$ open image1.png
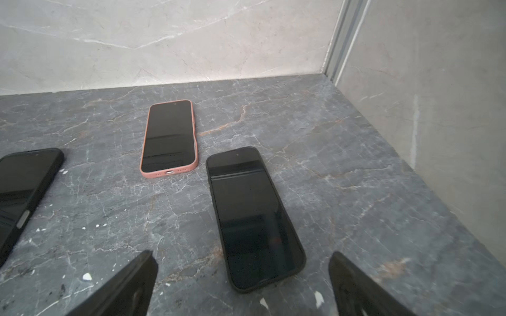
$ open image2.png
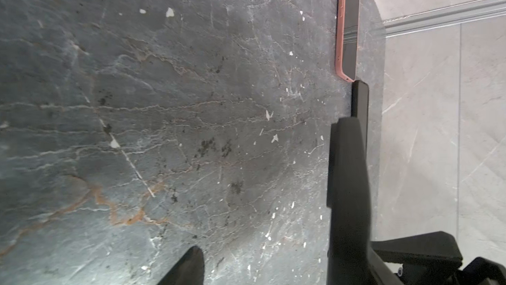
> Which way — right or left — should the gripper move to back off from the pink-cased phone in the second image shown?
Left.
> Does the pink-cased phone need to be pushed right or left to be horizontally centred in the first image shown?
Right.
